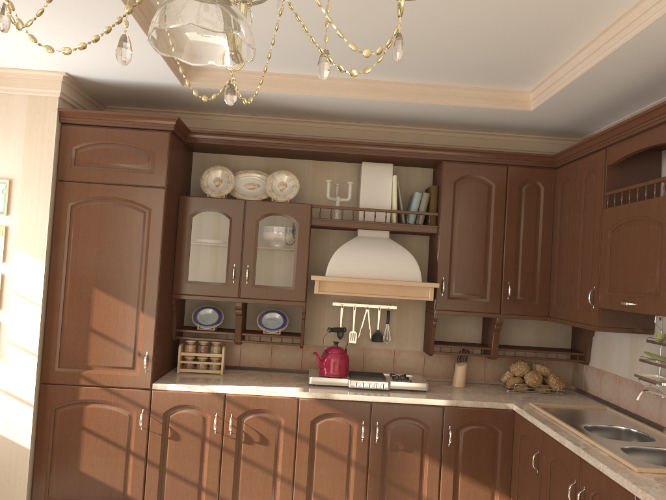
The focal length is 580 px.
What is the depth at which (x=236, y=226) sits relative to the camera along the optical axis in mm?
3505

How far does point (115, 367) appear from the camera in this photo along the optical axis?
10.4ft

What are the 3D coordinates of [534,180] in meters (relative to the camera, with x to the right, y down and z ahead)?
(1.25, -0.43, 3.58)

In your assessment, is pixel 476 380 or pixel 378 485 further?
pixel 476 380

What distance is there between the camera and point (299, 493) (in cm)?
317

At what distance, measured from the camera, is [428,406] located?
3.21 m

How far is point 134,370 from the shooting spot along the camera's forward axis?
125 inches

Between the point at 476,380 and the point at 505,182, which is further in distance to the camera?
the point at 476,380

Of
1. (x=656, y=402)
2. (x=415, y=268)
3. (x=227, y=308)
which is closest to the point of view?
(x=656, y=402)

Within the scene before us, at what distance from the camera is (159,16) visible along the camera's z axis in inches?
19.9

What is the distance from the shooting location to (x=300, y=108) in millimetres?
3551

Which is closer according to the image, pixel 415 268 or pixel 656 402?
pixel 656 402

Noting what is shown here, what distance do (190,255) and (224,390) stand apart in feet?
2.78

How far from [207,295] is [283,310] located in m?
0.55

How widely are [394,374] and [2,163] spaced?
256 centimetres

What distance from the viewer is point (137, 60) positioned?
287cm

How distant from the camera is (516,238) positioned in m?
3.56

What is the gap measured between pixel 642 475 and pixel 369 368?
1904mm

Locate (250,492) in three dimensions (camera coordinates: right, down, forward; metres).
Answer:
(-0.45, 1.33, 3.17)

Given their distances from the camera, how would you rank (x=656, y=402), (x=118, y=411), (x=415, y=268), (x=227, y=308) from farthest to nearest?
(x=227, y=308) → (x=415, y=268) → (x=118, y=411) → (x=656, y=402)

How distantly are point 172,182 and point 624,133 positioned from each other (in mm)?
2400

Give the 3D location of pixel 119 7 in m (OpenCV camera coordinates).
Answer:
(-0.84, -0.96, 2.28)

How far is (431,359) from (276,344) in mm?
1026
